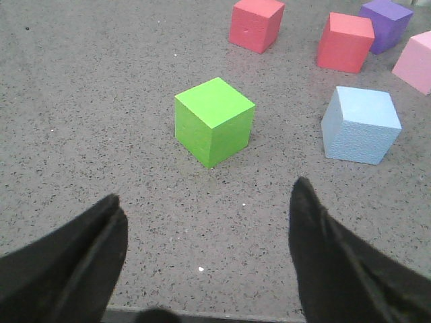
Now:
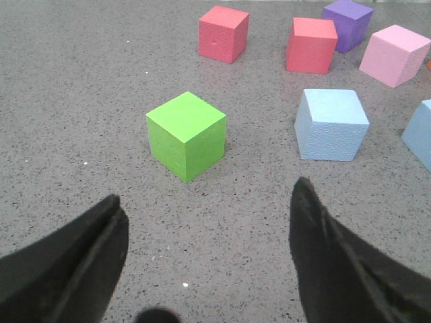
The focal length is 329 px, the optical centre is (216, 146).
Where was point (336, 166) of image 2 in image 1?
[361, 168]
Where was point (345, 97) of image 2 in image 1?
[377, 99]
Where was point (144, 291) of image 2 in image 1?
[160, 271]
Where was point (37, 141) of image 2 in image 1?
[63, 112]
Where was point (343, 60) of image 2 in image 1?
[376, 61]
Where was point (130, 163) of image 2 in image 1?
[153, 144]
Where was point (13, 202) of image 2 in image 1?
[37, 169]
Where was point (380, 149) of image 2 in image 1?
[407, 156]
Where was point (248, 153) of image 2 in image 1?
[272, 145]
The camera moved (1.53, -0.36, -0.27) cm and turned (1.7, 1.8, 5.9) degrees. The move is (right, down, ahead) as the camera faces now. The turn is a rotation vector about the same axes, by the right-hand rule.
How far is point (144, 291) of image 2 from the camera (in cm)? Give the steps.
Same point in image 1: (160, 271)
Lens distortion: small
With the camera's turn undone = (160, 271) rotated by (-1.7, -1.8, -5.9) degrees = (162, 289)
Shift in x = 162 - 144 = 18 px
Pixels from centre = 162 - 216 = -54 px
Depth = (focal length * move right - pixels from centre * move ahead) / shift = (329 * 1.53 - (-54) * (-0.27)) / 18 = (503.37 - 14.58) / 18 = 488.79 / 18 = 27.2 cm
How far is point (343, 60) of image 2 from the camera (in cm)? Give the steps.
Same point in image 1: (376, 61)
Lens distortion: small
With the camera's turn undone = (376, 61) rotated by (-1.7, -1.8, -5.9) degrees = (353, 57)
Shift in x = 353 - 343 = 10 px
Pixels from centre = 353 - 216 = 137 px
Depth = (focal length * move right - pixels from centre * move ahead) / shift = (329 * 1.53 - 137 * (-0.27)) / 10 = (503.37 - (-36.99)) / 10 = 540.36 / 10 = 54.0 cm
